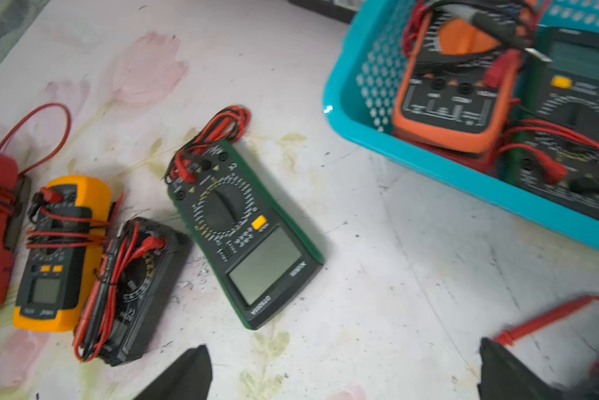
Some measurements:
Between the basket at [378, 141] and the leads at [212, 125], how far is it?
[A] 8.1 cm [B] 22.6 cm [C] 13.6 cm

[B] 22.6 cm

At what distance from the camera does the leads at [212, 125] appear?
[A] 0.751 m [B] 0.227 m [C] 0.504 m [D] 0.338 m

[D] 0.338 m

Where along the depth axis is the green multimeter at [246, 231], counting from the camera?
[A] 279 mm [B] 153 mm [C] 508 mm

[A] 279 mm

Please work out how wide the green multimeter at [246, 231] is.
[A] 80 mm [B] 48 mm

[A] 80 mm

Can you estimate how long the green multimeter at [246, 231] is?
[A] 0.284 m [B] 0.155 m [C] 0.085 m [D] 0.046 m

[B] 0.155 m

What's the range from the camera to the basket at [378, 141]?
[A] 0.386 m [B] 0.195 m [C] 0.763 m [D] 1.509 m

[B] 0.195 m

